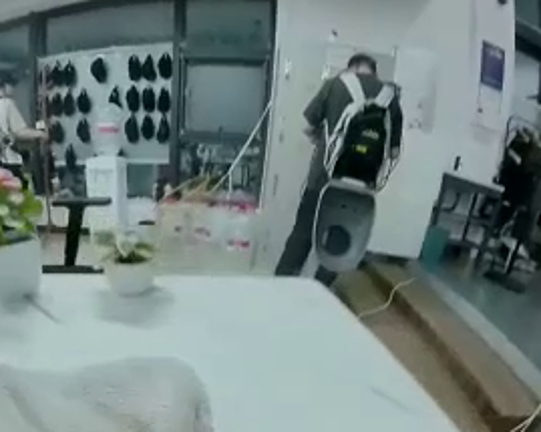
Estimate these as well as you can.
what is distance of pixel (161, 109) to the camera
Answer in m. 3.068 m
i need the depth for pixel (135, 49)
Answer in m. 2.941 m
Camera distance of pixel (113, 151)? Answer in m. 2.603 m
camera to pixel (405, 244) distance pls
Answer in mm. 2651 mm
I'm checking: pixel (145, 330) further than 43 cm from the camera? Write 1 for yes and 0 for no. 0
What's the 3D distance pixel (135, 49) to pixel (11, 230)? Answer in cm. 341.6 cm
